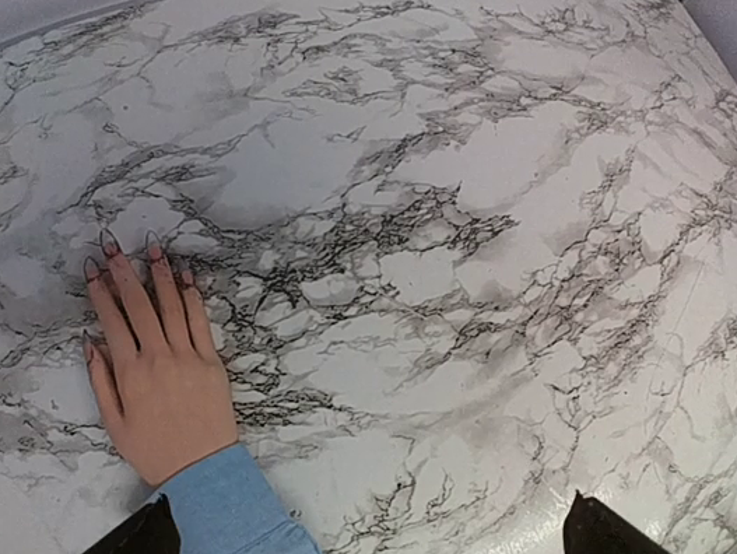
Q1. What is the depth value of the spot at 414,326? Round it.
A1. around 33 centimetres

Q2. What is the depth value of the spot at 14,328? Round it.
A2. around 27 centimetres

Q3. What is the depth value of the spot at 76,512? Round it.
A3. around 25 centimetres

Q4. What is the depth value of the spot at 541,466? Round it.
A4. around 32 centimetres

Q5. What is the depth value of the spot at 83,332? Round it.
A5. around 28 centimetres

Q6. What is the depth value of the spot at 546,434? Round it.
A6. around 33 centimetres

